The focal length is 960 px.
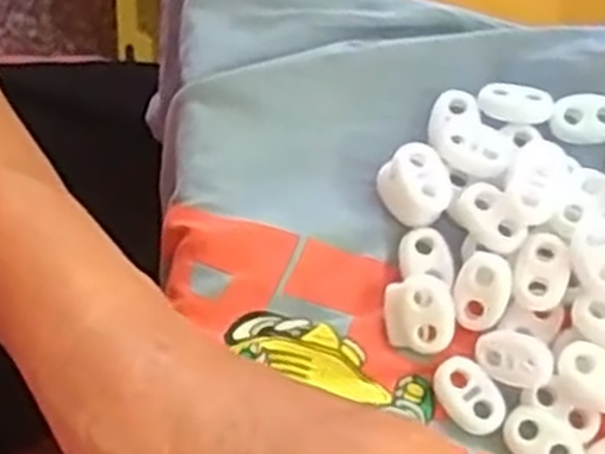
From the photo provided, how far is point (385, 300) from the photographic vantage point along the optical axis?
276mm

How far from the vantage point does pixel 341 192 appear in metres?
0.293

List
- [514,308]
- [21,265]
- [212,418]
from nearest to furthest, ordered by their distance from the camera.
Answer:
[212,418] < [21,265] < [514,308]

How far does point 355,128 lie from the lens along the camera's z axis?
30.1 cm

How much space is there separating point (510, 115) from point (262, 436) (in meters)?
0.137

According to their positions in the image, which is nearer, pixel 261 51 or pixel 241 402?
pixel 241 402

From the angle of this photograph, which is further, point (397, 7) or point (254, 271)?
point (397, 7)

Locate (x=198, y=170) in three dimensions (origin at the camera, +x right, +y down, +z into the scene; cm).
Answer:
(-3.2, -1.8, 29.6)

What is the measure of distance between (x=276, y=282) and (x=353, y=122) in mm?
59

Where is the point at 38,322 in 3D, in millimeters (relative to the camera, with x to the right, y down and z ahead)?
(-65, 24, 234)

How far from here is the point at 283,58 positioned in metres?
0.304

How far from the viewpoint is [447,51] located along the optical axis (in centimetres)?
30.4

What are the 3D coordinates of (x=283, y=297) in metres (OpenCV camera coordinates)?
(-0.006, 0.021, 0.279)

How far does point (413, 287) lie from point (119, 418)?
9.6 centimetres

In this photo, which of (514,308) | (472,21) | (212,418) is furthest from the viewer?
(472,21)

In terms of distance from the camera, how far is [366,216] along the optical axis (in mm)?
290

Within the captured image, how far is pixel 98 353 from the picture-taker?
0.224m

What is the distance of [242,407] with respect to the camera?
0.705 feet

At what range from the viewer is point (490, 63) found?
0.303 metres

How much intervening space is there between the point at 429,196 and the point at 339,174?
3.2cm

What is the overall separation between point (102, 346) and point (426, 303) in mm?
95

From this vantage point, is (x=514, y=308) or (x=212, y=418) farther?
(x=514, y=308)

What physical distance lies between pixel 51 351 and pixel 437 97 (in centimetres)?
14.4
